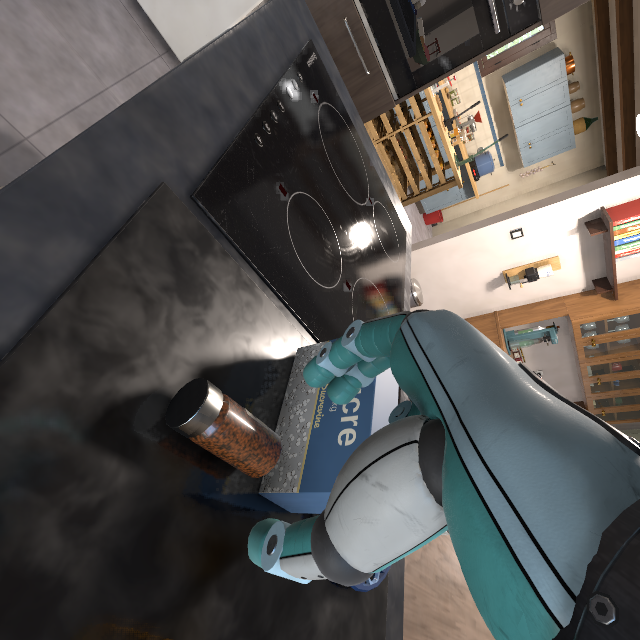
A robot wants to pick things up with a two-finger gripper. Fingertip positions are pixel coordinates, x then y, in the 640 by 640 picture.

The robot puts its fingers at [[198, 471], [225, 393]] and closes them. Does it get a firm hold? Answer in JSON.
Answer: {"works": true}

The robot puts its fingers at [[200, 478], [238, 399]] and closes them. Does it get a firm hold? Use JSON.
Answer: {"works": true}

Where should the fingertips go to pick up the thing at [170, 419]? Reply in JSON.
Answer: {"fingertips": [[211, 488], [226, 386]]}

